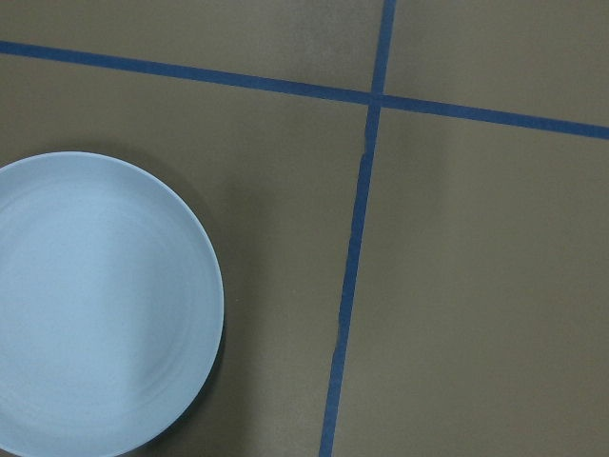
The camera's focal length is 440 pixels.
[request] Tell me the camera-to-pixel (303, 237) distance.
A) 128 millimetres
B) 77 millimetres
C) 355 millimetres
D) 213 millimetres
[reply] C
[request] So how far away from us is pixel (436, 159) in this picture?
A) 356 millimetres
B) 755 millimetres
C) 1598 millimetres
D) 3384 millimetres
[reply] A
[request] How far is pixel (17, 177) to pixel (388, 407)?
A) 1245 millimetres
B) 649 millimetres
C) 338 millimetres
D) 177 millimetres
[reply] C
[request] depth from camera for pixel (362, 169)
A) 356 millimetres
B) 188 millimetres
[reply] A
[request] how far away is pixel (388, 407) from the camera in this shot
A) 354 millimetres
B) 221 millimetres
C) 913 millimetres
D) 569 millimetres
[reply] A
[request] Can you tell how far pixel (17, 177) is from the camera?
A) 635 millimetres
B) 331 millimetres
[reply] B
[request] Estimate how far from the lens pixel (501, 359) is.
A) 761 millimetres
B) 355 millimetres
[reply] B
